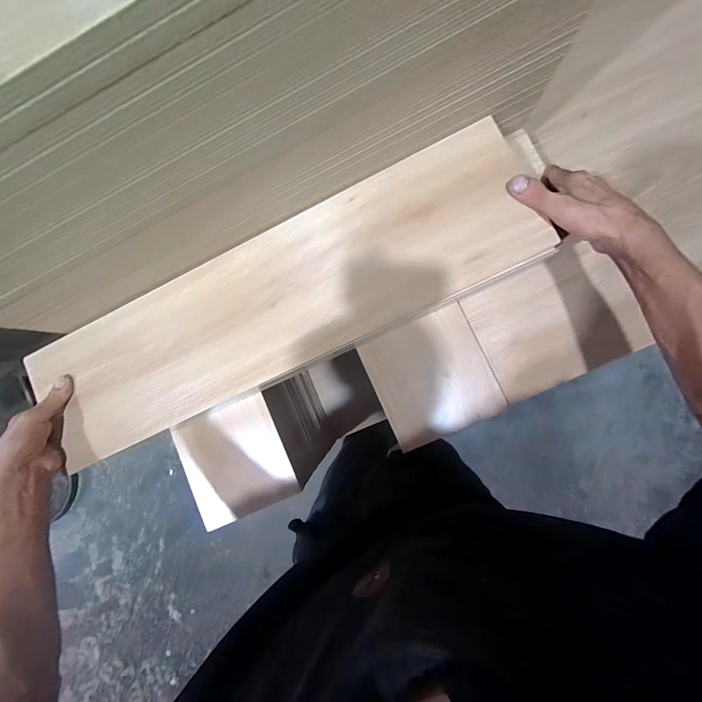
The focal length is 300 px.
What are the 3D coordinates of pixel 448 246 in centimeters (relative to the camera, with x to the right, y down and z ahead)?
(11.7, -12.6, 35.7)

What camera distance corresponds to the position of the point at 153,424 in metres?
0.393

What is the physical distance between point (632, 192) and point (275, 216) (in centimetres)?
52.7

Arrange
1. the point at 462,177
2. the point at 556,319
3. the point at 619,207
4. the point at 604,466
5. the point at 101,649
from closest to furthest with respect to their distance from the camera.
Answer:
the point at 619,207, the point at 462,177, the point at 556,319, the point at 604,466, the point at 101,649

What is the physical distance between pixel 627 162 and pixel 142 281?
0.725m

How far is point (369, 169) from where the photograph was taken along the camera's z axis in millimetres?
367

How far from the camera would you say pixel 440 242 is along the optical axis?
0.357m

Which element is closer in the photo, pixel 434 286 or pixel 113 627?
pixel 434 286

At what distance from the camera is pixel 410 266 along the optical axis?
1.176 feet

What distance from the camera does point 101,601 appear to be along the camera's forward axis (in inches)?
55.23

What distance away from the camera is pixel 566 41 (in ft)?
1.001

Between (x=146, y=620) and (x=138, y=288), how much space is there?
1.805m

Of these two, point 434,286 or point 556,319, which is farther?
point 556,319

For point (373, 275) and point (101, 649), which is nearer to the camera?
point (373, 275)

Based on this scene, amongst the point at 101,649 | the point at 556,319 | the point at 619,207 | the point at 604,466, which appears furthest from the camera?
the point at 101,649

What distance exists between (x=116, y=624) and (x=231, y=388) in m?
1.870

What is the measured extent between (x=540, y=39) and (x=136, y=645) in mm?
2321

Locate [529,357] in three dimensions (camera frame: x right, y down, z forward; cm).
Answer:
(27.6, 1.0, 45.8)

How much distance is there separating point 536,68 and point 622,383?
1.282m

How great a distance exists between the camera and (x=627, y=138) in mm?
460

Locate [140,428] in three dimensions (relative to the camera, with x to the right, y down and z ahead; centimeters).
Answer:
(-27.7, 10.3, 39.3)

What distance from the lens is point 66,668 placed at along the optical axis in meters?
1.321

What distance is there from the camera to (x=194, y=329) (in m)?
0.397
